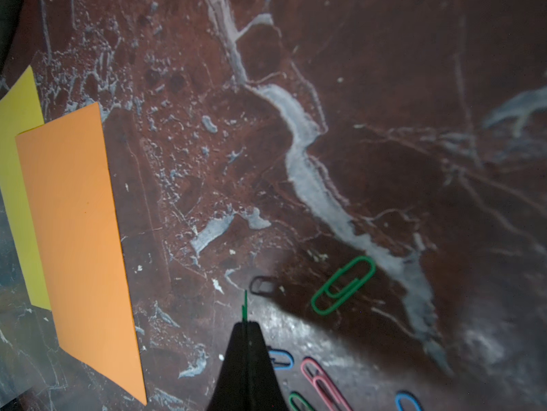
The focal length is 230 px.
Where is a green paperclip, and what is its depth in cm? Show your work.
Location: (342, 296)
Edges: (314, 310), (371, 259)
Size in the image = √((371 − 314)² + (310 − 259)²) = 76 px
Physical size ≈ 3.1 cm
Distance = focal length × physical size ÷ size in the image = 230 × 3.1 ÷ 76 = 9.4 cm
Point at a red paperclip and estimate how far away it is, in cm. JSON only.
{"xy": [333, 398], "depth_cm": 9.8}
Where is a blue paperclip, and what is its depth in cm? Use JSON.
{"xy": [290, 365], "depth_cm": 10.6}
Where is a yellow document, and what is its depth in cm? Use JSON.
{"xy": [14, 116], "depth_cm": 22.1}
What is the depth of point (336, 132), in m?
0.081
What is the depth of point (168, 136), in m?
0.123
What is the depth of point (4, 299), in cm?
35.0
